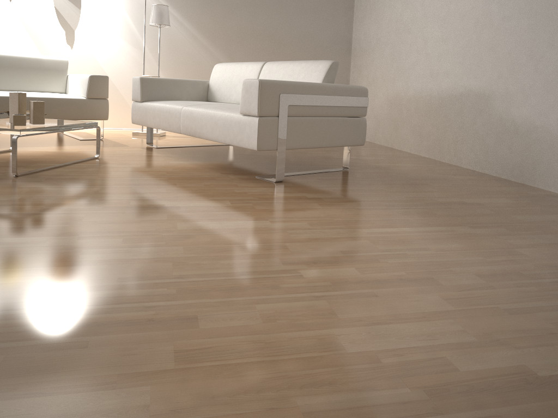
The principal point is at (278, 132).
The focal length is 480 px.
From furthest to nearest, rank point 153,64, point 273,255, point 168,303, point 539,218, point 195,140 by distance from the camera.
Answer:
point 153,64, point 195,140, point 539,218, point 273,255, point 168,303

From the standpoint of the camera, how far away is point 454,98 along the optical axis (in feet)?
12.5

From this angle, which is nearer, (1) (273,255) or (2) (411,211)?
(1) (273,255)

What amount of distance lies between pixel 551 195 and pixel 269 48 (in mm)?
3617

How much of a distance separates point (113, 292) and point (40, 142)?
10.3 ft

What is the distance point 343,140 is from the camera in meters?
3.02

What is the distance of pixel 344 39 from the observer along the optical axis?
5.85 m

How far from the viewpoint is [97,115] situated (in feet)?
13.5

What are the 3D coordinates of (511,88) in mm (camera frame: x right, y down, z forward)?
(1556, -293, 3195)

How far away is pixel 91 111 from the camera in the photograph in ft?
13.4

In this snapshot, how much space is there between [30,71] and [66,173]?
6.94ft

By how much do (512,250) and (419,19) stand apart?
10.1 feet

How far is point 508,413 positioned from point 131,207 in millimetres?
1584

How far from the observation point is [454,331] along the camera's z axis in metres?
1.08

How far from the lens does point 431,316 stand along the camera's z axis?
1.15m

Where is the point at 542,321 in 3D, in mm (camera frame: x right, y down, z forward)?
(634, 455, 1149)

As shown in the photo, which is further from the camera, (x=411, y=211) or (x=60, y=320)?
(x=411, y=211)

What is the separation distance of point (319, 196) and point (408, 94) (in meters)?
2.45

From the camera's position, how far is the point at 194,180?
2.64m

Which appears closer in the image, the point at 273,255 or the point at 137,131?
the point at 273,255

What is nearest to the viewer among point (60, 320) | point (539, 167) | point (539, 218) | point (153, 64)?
point (60, 320)

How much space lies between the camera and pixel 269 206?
2146mm

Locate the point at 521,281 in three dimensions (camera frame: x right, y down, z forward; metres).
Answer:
(0.71, 0.44, 1.40)
